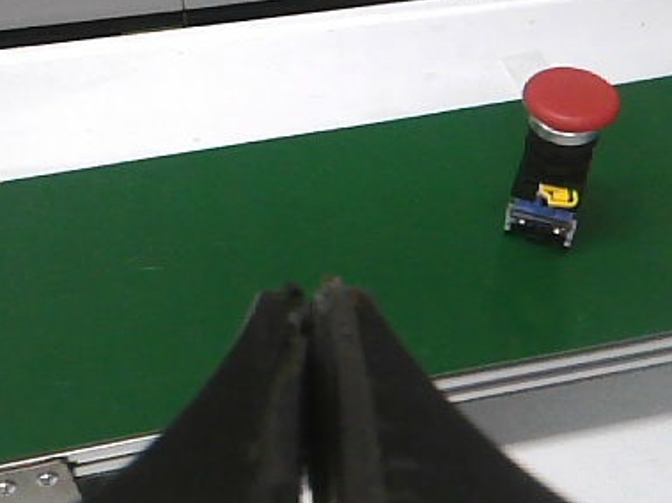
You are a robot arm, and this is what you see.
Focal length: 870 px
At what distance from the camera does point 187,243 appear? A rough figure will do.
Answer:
40cm
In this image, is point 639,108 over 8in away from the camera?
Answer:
Yes
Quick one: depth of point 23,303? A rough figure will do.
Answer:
38cm
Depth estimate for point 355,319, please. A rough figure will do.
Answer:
11cm
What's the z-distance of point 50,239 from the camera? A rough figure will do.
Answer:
40cm
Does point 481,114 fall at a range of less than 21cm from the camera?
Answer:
No
